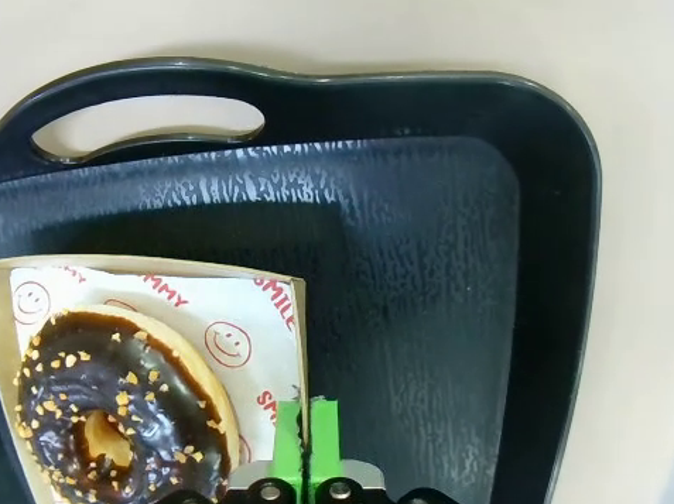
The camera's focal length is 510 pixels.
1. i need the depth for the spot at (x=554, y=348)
~16.1 centimetres.
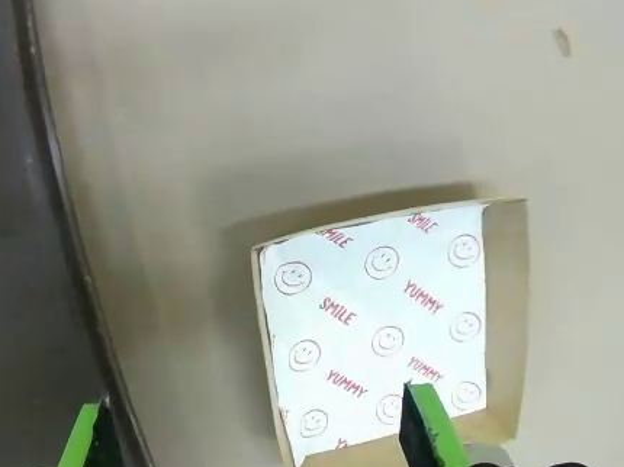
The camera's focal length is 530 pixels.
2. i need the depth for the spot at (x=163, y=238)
~23.9 centimetres.
